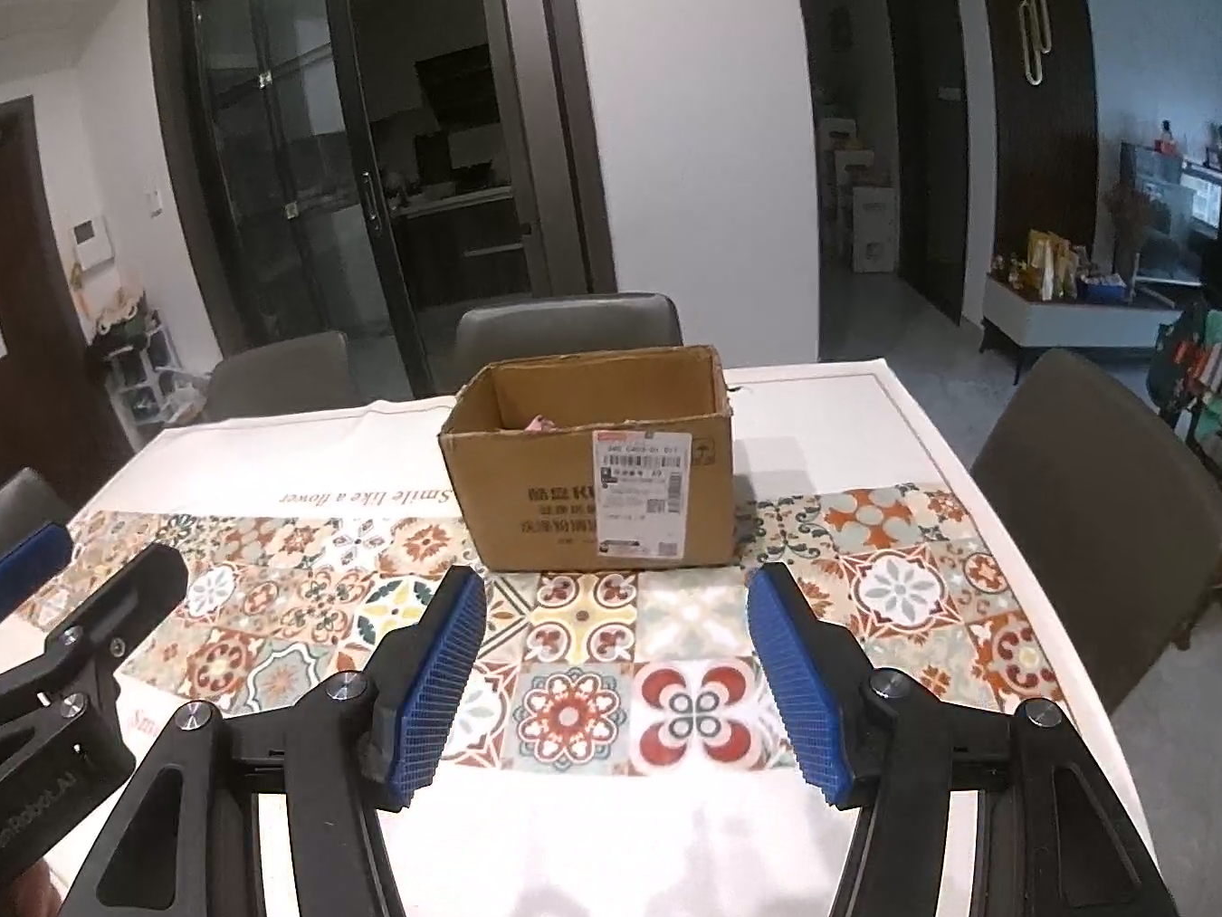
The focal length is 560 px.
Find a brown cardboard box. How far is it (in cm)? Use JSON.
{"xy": [528, 492], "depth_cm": 44.7}
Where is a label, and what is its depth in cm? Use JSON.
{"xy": [644, 472], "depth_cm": 42.6}
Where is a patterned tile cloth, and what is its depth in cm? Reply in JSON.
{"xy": [598, 673], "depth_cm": 39.7}
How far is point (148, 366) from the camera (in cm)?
161.3
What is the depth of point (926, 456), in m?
0.559
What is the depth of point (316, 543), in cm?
57.2
